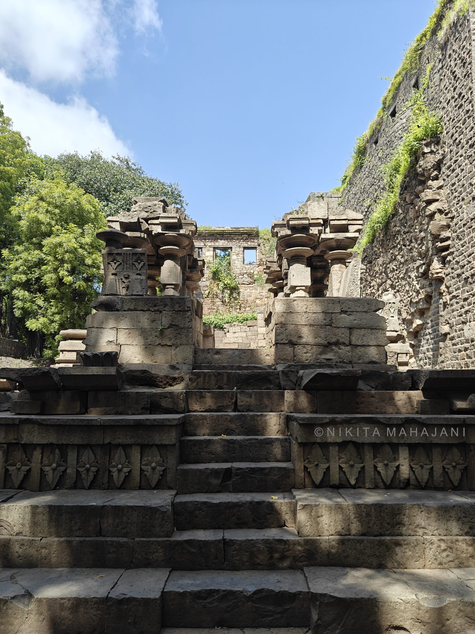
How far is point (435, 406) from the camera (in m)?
4.342
